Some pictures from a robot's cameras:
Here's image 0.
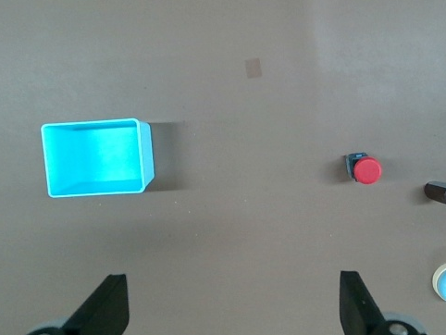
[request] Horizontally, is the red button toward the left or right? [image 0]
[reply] Right
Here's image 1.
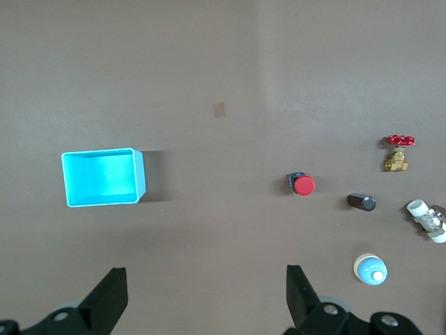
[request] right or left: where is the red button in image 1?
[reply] Right
